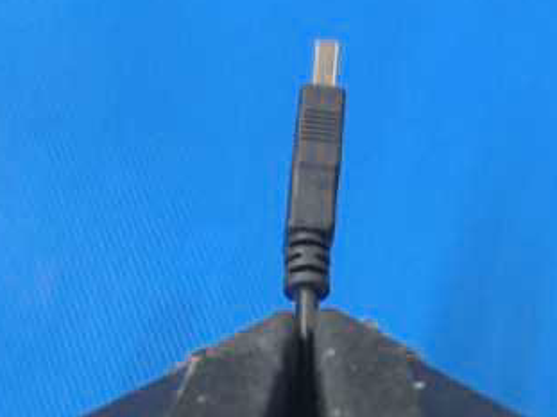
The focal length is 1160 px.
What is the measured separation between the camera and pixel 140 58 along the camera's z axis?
0.830ft

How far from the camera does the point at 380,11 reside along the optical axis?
0.866 feet

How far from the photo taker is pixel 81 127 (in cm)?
24.4

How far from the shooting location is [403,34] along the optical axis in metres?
0.261

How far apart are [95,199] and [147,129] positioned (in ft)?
0.064

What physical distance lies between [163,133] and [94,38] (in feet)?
0.097

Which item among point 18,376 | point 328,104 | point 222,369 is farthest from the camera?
point 18,376

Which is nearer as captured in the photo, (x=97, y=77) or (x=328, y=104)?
(x=328, y=104)

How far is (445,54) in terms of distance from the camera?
0.259m

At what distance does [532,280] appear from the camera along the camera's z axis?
0.761 ft

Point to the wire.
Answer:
(316,187)

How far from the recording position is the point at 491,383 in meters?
0.220

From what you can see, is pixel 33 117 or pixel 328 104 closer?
pixel 328 104

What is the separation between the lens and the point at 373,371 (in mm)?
118

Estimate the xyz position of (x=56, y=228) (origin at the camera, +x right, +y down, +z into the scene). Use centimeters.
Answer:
(-4.4, 0.4, 23.2)

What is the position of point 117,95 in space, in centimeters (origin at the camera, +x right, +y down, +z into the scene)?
(-3.4, -2.4, 24.8)
